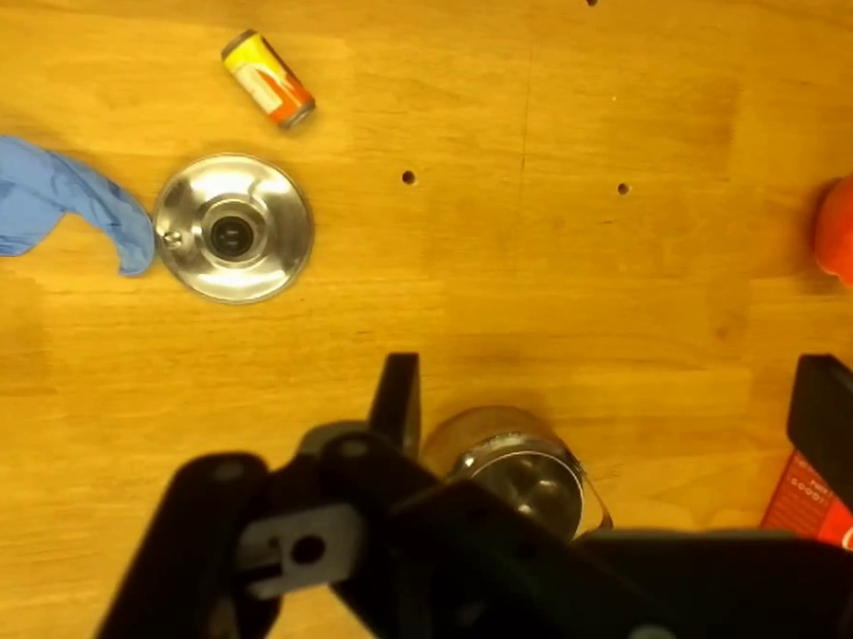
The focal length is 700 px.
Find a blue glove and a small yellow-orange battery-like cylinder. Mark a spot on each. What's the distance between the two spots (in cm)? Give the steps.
Blue glove: pixel (15, 183), depth ≈ 39.8 cm
Small yellow-orange battery-like cylinder: pixel (268, 80), depth ≈ 40.4 cm
Offset across the image ≈ 15.5 cm
Depth offset = 40.4 − 39.8 = 0.6 cm
Total distance = √(offset across the image² + depth offset²) = √(15.5² + 0.6²) = 15.5 cm
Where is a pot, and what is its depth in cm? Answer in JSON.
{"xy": [498, 435], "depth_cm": 47.5}
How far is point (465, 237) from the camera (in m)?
0.490
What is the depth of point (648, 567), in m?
0.090
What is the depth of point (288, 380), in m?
0.481
